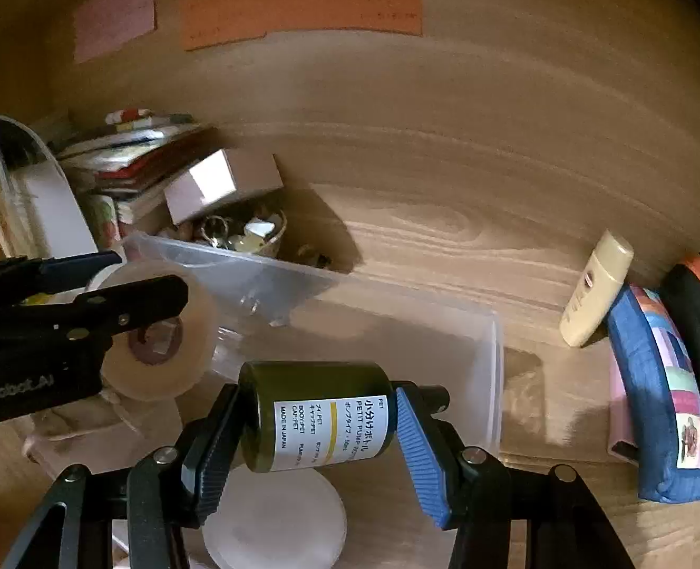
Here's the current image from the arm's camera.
The camera depth at the dark green pump bottle at (317, 421) is 10 cm.
Measured from the camera, the bin at (491, 341) is 14 cm away.
When the spot at pixel (206, 200) and the spot at pixel (414, 275) are compared by distance to the camera, the closer is the spot at pixel (206, 200).
